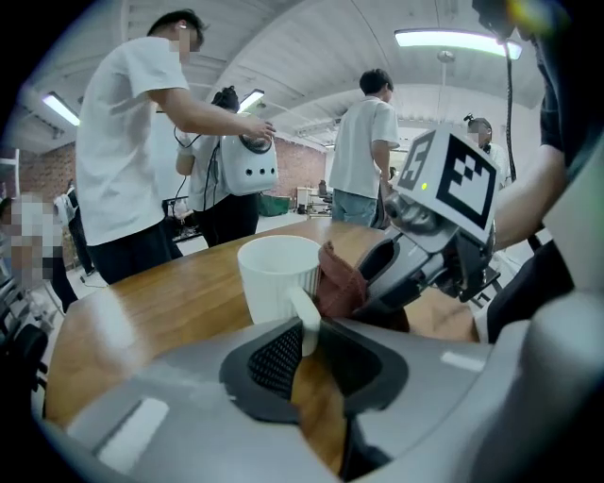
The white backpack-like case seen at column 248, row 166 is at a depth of 22.8 in.
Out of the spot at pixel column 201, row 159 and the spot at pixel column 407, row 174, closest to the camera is the spot at pixel column 407, row 174.
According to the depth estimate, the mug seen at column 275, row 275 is 4.5 in from the camera.
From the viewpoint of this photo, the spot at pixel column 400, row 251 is 4.5 in away.
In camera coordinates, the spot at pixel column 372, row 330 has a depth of 2.9 in.
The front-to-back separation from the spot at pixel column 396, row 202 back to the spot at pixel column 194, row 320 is 1.1 in.
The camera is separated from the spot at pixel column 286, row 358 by 3.1 in.
